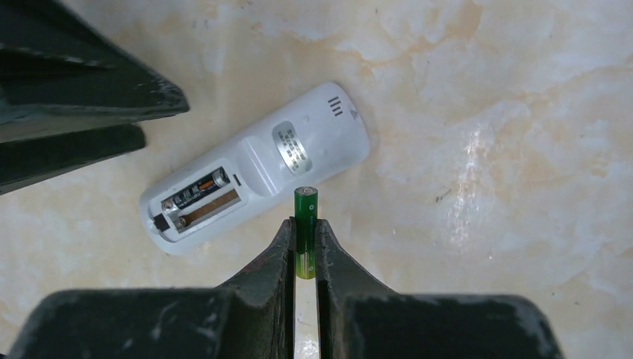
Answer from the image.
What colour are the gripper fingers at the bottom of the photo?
The gripper fingers are black.
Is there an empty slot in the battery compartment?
Yes, one slot in the battery compartment is empty.
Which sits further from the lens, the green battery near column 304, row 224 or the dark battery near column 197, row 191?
The dark battery sits farther back.
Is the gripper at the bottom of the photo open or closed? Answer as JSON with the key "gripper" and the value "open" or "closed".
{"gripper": "closed"}
